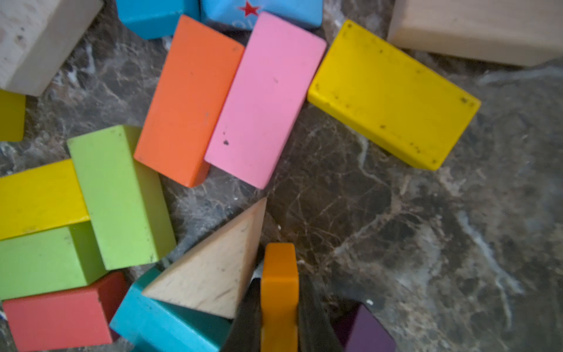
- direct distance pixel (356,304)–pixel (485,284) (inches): 2.4
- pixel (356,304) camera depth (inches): 4.0
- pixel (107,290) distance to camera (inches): 4.1
